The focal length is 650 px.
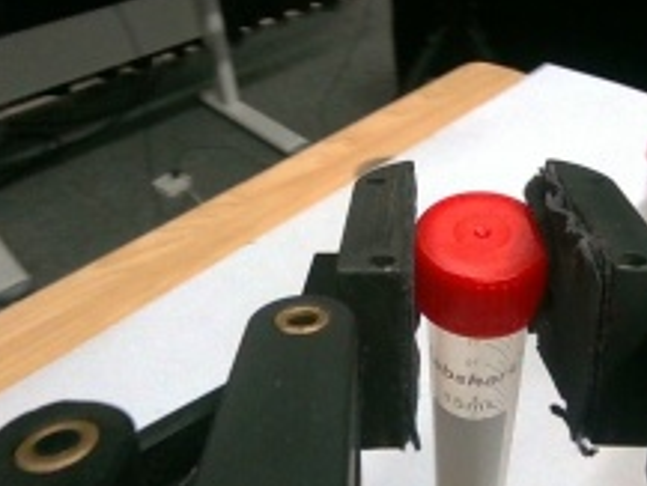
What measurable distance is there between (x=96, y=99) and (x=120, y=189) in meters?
0.587

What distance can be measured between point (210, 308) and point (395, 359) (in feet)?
1.240

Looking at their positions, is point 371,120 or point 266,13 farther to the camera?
point 266,13

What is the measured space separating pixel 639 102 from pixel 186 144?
1477 mm

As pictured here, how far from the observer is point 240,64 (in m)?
2.316

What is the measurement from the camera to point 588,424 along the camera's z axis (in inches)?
3.00

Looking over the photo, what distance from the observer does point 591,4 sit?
119.2 cm

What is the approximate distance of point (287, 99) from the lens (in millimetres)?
2045

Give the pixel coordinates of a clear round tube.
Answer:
[472, 395]

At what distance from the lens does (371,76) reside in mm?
2108

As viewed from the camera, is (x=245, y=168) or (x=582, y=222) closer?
(x=582, y=222)

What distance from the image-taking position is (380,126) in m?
0.647

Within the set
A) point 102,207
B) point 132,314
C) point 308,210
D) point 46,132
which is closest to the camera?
point 132,314

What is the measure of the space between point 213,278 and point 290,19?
2.323 meters

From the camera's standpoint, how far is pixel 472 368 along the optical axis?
3.60 inches

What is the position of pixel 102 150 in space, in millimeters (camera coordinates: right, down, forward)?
(-615, -265, 1922)

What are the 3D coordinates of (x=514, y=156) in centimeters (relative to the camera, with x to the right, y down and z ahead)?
(16.6, -7.5, 54.3)

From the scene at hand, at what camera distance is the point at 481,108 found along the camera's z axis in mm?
614
